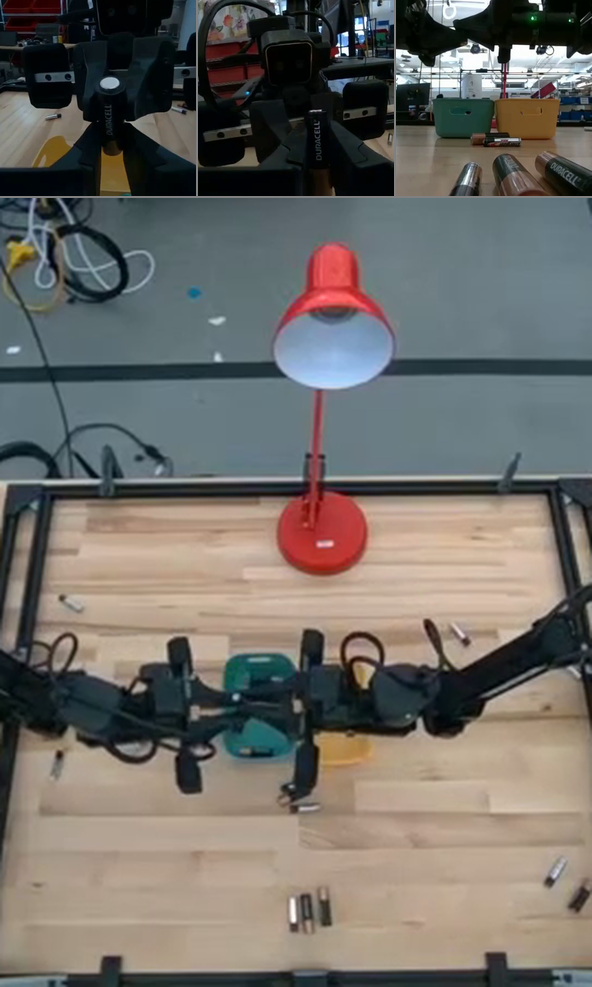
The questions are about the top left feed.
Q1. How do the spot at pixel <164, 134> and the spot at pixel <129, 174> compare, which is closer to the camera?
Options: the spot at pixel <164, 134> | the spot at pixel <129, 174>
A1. the spot at pixel <129, 174>

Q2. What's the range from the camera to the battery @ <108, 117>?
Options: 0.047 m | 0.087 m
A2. 0.087 m

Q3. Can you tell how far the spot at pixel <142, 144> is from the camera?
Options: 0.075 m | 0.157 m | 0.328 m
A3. 0.075 m

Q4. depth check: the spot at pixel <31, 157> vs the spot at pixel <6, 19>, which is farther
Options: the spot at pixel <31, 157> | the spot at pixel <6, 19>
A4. the spot at pixel <6, 19>

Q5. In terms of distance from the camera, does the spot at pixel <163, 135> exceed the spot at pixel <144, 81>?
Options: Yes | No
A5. Yes

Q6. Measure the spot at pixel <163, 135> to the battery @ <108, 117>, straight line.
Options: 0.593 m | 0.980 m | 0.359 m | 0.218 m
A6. 0.359 m

